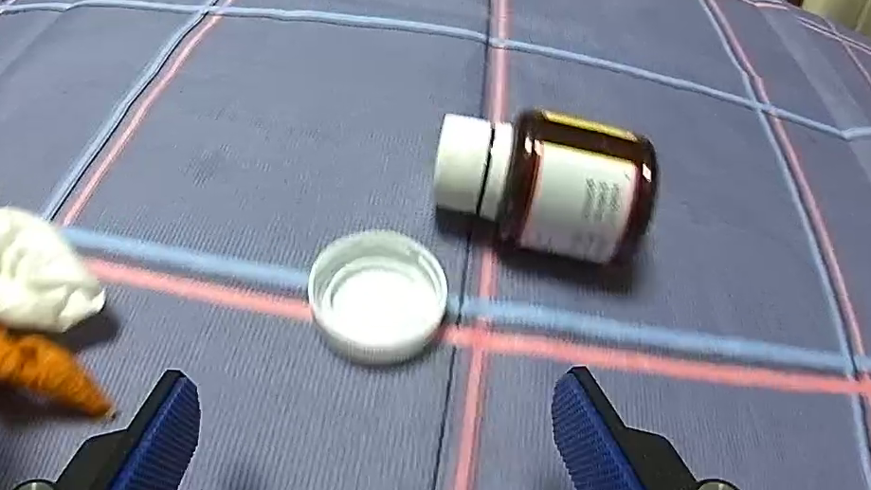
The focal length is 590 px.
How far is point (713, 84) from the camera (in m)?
0.275
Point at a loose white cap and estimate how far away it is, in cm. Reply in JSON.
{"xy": [378, 298], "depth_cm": 16.9}
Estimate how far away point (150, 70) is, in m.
0.250
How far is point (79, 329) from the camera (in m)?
0.163
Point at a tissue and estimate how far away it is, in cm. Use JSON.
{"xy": [9, 264], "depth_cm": 14.5}
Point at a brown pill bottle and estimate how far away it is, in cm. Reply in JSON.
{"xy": [553, 189], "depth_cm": 16.1}
